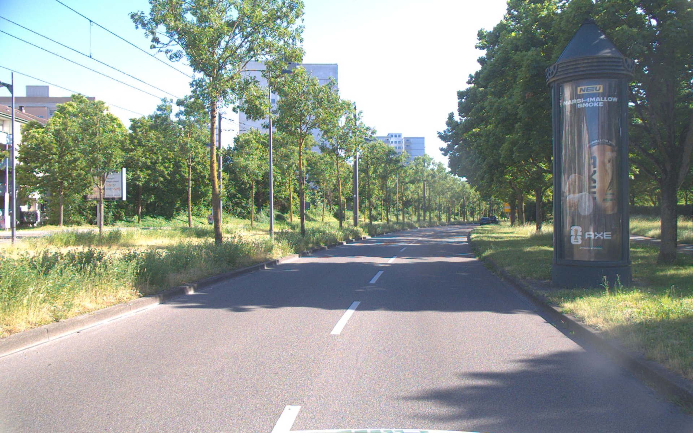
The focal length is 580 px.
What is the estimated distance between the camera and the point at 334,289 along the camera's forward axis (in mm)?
12091

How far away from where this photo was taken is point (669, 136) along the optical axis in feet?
51.8

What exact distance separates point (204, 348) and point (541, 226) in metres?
31.8

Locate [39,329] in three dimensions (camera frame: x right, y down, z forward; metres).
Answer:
(-3.70, 1.32, 6.89)

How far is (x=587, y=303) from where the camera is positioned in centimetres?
899

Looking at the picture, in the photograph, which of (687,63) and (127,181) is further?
(127,181)

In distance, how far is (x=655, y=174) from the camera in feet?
52.5

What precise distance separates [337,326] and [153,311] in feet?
10.3

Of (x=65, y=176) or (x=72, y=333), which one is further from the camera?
(x=65, y=176)

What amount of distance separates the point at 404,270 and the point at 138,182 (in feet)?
152

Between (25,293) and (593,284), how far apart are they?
30.4 feet

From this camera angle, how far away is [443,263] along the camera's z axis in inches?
754

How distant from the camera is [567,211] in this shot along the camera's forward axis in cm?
1176

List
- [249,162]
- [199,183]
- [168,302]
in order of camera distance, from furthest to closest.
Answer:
1. [199,183]
2. [249,162]
3. [168,302]

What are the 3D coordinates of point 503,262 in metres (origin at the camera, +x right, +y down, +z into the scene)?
(4.58, 1.42, 17.61)

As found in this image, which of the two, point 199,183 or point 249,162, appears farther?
point 199,183

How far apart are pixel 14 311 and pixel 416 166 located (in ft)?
226

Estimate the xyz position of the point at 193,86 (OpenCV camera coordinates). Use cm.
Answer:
(-484, -368, 1777)

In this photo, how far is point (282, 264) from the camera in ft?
57.5

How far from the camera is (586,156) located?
11439mm

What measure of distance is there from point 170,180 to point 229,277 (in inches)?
2289

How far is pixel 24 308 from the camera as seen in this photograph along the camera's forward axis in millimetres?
7061

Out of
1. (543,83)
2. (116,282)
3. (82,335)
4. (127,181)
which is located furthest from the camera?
(127,181)
